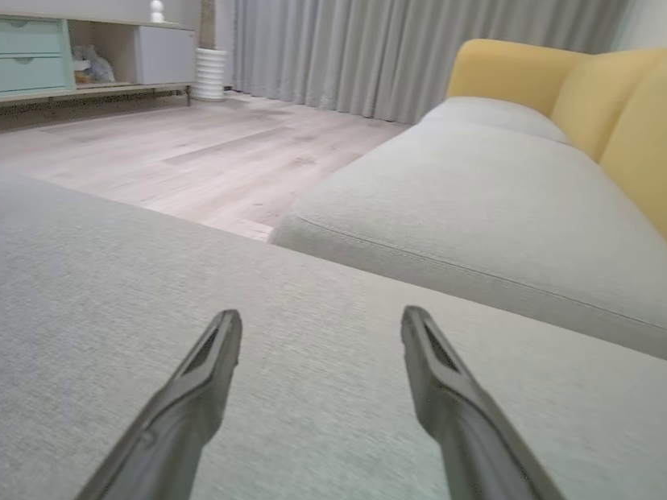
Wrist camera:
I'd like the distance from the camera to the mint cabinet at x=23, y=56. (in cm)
Approximately 175.7 centimetres

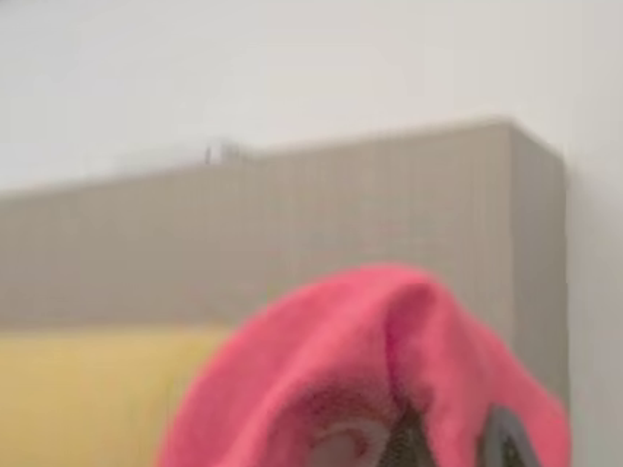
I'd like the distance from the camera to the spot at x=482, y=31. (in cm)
Approximately 114.9 centimetres

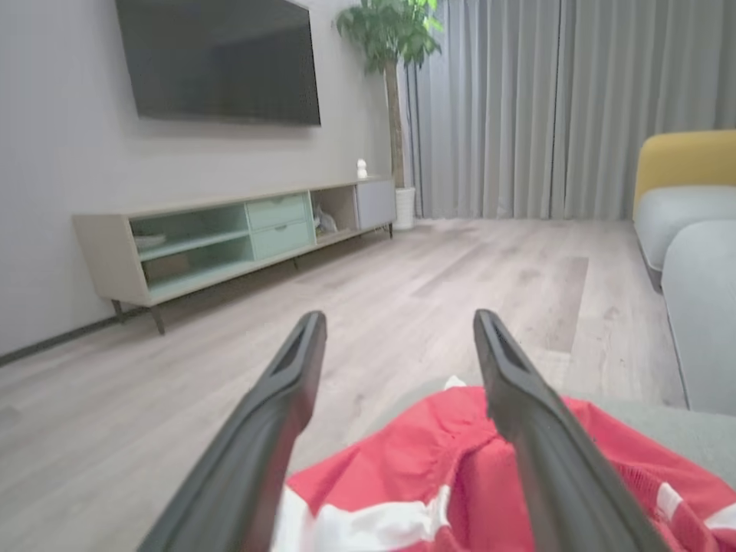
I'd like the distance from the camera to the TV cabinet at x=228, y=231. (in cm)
Approximately 195.2 centimetres

